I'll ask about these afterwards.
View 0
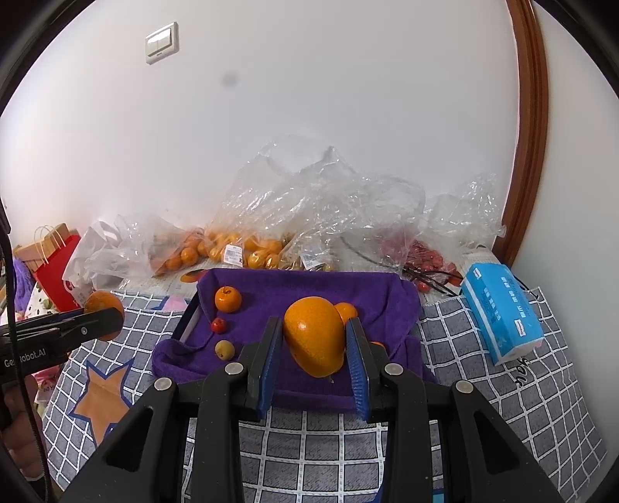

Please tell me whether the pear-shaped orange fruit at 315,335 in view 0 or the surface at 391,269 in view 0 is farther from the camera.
the surface at 391,269 in view 0
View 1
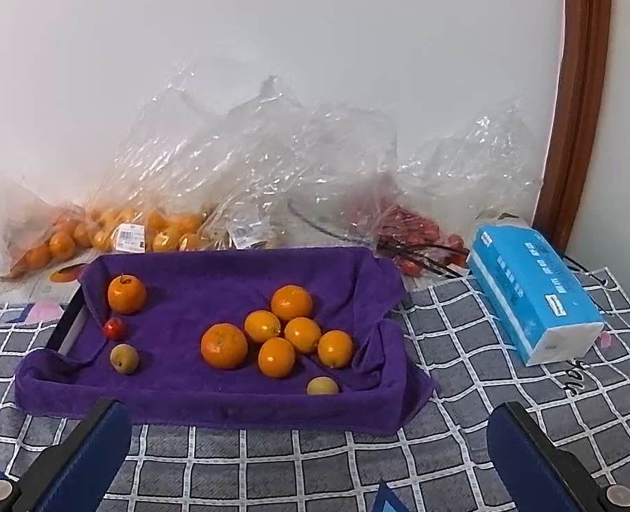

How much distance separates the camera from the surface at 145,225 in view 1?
511 mm
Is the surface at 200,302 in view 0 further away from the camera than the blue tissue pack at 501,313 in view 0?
yes
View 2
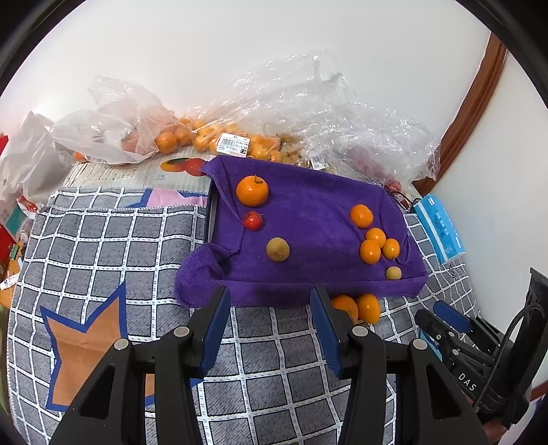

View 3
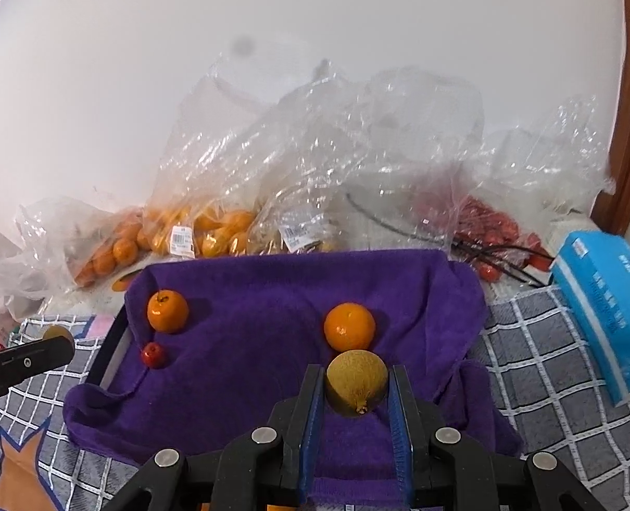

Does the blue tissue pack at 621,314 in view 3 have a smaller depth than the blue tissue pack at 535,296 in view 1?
yes
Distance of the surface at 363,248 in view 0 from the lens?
388 mm
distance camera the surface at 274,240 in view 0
459 mm
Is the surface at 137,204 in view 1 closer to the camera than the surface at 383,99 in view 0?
no
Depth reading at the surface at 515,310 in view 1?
372 mm
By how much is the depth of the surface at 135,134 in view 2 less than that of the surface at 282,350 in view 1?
129 mm
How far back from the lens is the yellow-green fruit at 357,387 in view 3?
103 mm
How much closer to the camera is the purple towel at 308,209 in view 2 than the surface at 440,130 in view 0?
49 mm
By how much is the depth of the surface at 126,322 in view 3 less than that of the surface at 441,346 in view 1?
94 mm
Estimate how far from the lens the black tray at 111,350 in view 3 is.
267 mm
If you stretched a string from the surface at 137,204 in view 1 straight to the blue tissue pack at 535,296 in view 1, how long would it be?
482 mm
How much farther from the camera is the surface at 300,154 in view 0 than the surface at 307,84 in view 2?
130 mm
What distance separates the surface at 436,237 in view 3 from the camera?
301 mm
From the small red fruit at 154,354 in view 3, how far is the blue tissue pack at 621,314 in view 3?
396 mm
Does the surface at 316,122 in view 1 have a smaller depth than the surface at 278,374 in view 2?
no
